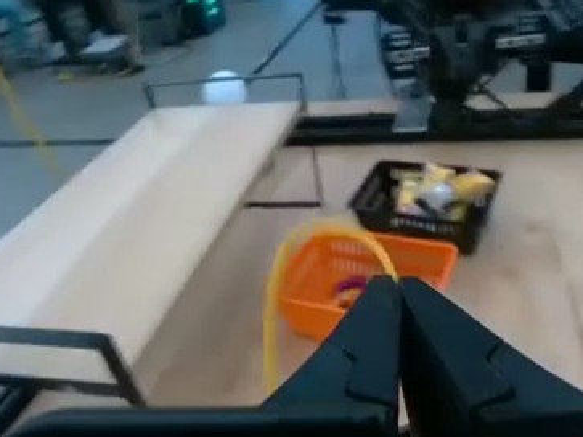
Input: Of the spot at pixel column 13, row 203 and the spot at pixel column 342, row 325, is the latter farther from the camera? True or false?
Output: False.
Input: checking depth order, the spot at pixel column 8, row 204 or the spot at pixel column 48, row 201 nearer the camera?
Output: The spot at pixel column 48, row 201.
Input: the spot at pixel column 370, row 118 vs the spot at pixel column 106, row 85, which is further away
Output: The spot at pixel column 106, row 85.
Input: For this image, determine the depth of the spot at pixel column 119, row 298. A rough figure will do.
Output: 0.37 metres.
